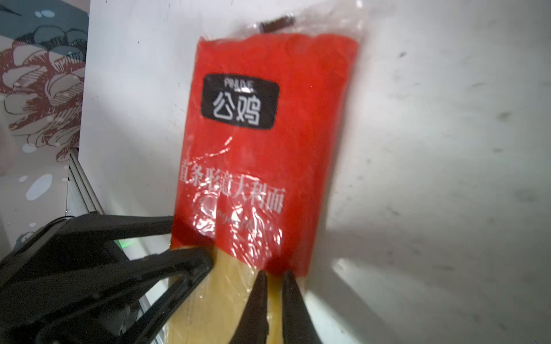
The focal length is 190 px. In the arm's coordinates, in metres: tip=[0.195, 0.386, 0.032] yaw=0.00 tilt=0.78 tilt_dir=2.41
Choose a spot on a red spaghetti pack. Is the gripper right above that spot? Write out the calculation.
Red spaghetti pack: at (270, 80)
Going straight down, the gripper lands at: (293, 263)
Gap right in the picture: about 0.006 m, ignoring height (the point only appears left of the landing spot because of the viewpoint)
Gap up in the picture: about 0.087 m
Picture right, in the arm's axes = (cos(yaw), sin(yaw)) = (cos(0.00), sin(0.00)) = (1.000, 0.000)
Picture up, in the arm's axes = (-sin(yaw), cos(yaw)) = (0.000, 1.000)
Move = gap right * picture right + gap up * picture up = 0.006 * (1.000, 0.000) + 0.087 * (0.000, 1.000) = (0.006, 0.087) m
Target = tip + move = (0.195, 0.386) + (0.006, 0.087) = (0.201, 0.473) m
Length of the move = sqrt(0.006^2 + 0.087^2) = 0.087 m
Lined up (within 0.02 m)? 0.087 >= 0.02, so no
